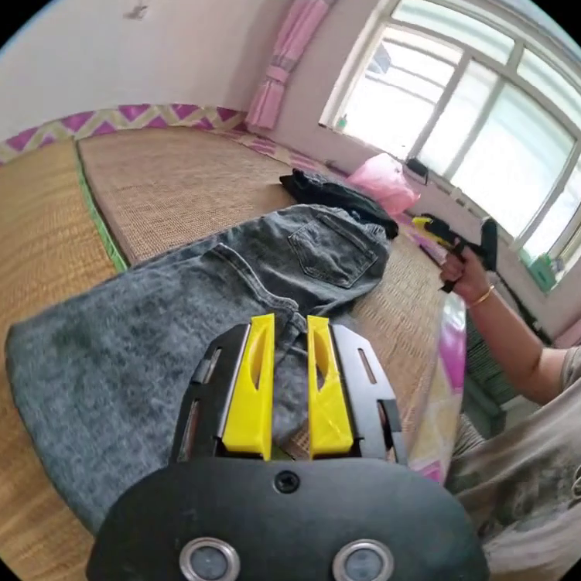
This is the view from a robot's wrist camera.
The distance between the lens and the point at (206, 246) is 0.468 metres.
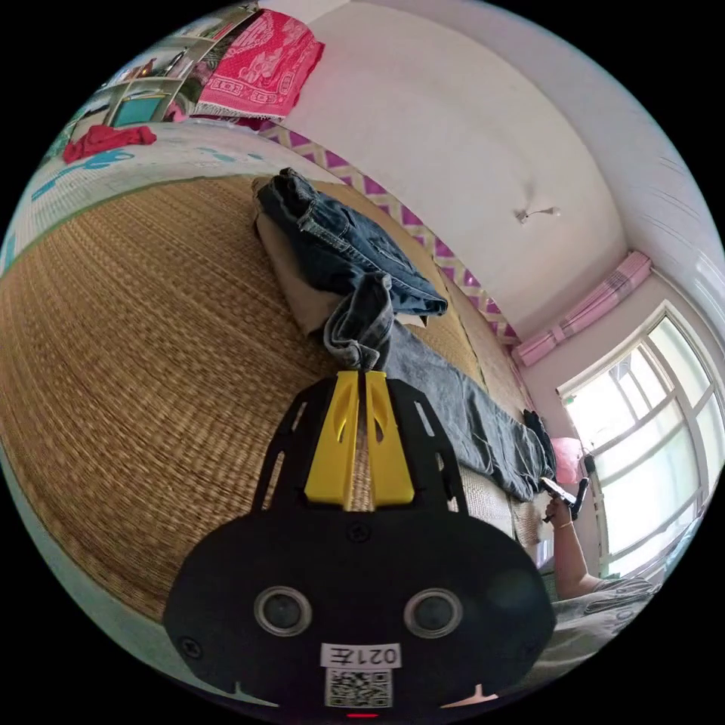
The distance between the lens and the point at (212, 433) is 0.180 metres.
